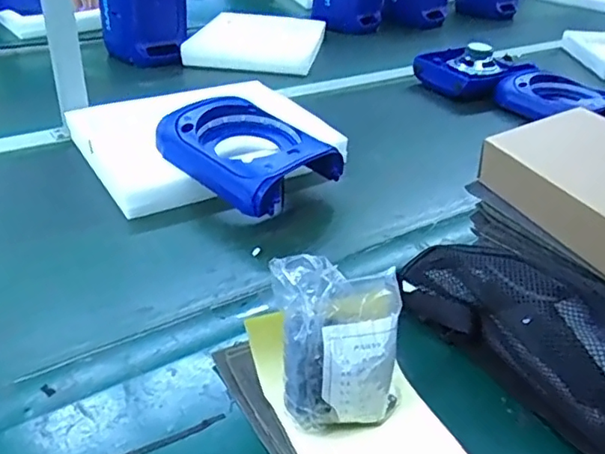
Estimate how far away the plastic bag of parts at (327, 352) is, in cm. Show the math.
Edge pixels: (316, 255), (316, 429)
True size ≈ 13.8 cm
Apparent size = 429 - 255 = 174 px
Focal length ≈ 580 px
Depth = focal length × true size / apparent size = 580 × 13.8 / 174 = 46.0 cm
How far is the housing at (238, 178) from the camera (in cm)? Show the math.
Edge pixels: (193, 103), (337, 181)
True size ≈ 23.2 cm
Apparent size = √((337 - 193)² + (181 - 103)²) = 164 px
Depth = focal length × true size / apparent size = 580 × 23.2 / 164 = 82.0 cm
